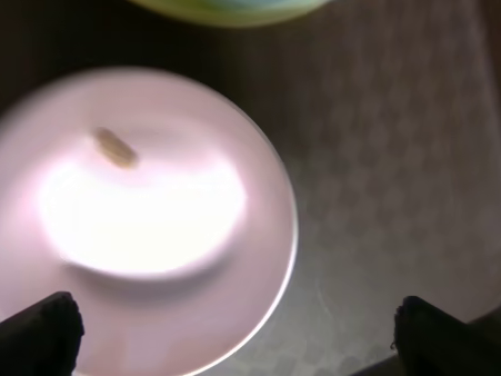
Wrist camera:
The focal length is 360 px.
<question>How far off is the yellow plate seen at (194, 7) from the hand's fingertips?
A. 13.8 cm
B. 7.0 cm</question>
<answer>A</answer>
